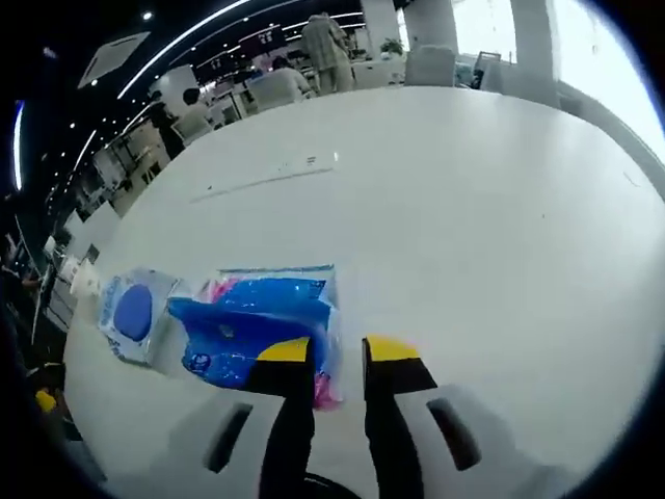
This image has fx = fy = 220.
Q1. distance from camera to the point at (x=370, y=192)?
A1. From where the picture was taken, the point at (x=370, y=192) is about 27.4cm away.

Q2. What depth does the camera see the point at (x=245, y=104) at?
A2. The distance from the camera to the point at (x=245, y=104) is 286.0cm.

Q3. how far away is the point at (x=398, y=231) from the camera in this shot
A3. The point at (x=398, y=231) lies at roughly 22.4cm from the camera.

Q4. The point at (x=433, y=284) is it farther from camera than the point at (x=282, y=243)? Return a boolean.
A4. false

Q5. How far is the point at (x=408, y=264) beyond the point at (x=401, y=351) as seen from the camera?
A5. Relative to the point at (x=401, y=351), the point at (x=408, y=264) is further back by 10.4cm.

